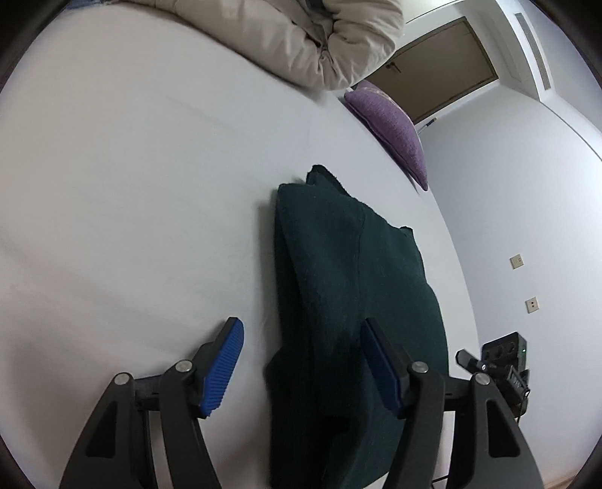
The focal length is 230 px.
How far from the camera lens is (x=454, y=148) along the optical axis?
159.6cm

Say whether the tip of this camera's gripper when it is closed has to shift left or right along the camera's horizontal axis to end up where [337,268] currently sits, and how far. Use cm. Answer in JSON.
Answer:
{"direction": "right", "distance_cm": 2.3}

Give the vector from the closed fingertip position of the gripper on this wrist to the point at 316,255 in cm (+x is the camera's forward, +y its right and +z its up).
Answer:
(0.6, 1.0, 3.7)

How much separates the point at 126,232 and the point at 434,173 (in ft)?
7.174

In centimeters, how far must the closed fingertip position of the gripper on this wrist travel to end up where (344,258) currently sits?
4.8

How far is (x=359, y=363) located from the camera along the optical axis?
4.54 inches

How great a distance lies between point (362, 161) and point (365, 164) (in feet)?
0.036

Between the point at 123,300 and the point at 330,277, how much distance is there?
0.112 meters

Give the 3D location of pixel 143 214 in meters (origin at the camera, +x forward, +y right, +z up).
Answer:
(0.099, -0.084, 0.024)

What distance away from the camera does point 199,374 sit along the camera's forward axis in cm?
7.3

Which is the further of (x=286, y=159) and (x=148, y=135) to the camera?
(x=286, y=159)

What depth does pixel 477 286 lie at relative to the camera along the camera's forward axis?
117.5cm

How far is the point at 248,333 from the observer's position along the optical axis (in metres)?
0.119

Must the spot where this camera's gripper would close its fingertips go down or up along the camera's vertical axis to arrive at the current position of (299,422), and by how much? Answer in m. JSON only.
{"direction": "down", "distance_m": 0.049}

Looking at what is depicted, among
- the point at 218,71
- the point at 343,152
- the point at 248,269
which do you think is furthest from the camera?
the point at 343,152

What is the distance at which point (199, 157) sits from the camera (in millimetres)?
139

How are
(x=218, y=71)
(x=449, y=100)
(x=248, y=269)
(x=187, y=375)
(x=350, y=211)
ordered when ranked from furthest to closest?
(x=449, y=100), (x=218, y=71), (x=350, y=211), (x=248, y=269), (x=187, y=375)

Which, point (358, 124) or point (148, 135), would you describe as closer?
point (148, 135)

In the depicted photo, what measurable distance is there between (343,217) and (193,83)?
20.2 centimetres

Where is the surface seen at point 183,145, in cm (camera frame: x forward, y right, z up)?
(13.2, -8.3, 8.0)

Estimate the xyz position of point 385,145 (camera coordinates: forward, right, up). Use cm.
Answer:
(62.6, 26.6, 35.8)

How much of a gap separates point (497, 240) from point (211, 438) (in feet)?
5.743

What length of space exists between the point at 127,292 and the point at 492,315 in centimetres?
162.1

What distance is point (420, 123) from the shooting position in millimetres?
1962

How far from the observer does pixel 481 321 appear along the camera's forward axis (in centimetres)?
108.1

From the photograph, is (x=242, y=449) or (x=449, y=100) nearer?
(x=242, y=449)

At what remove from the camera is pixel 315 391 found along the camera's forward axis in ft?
0.346
